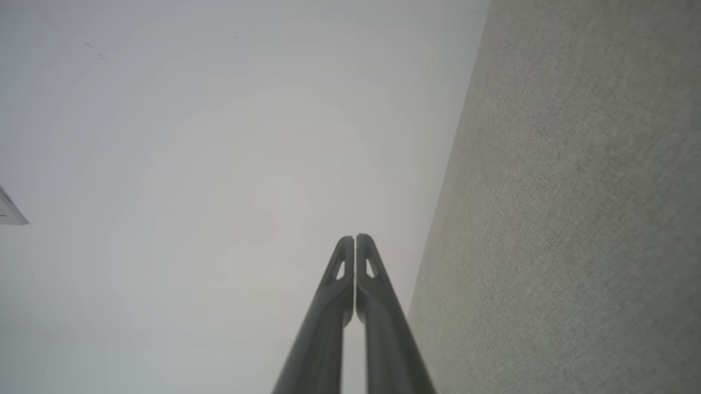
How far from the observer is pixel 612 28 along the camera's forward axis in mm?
139

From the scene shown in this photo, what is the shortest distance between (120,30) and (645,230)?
70.1 centimetres

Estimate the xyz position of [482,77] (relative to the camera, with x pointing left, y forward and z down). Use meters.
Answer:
(-0.150, 0.304, -0.135)

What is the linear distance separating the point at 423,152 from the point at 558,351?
45.1cm

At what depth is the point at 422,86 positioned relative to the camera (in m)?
0.52

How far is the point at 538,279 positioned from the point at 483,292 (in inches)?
3.26

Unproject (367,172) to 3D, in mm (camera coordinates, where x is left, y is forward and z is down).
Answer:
(-37, 589, -53)

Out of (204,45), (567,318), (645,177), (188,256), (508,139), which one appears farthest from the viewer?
(188,256)

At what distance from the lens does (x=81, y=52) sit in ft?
1.50

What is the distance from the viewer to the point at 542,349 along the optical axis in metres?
0.18

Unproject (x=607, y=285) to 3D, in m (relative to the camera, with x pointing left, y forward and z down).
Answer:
(-0.138, 0.140, 0.048)

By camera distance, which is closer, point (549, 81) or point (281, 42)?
point (549, 81)

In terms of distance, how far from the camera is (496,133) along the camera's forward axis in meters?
0.26

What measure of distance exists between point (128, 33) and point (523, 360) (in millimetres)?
709

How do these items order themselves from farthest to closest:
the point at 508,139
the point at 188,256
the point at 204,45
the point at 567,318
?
the point at 188,256 > the point at 204,45 > the point at 508,139 > the point at 567,318

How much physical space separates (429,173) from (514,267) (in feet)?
1.30

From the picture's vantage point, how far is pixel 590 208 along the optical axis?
15.1 centimetres

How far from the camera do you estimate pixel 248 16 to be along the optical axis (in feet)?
1.51

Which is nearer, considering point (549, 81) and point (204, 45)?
point (549, 81)

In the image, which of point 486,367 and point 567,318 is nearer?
point 567,318

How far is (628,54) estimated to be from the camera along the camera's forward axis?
0.13 meters

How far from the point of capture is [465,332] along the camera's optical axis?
30.4cm

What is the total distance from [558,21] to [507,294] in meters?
0.21
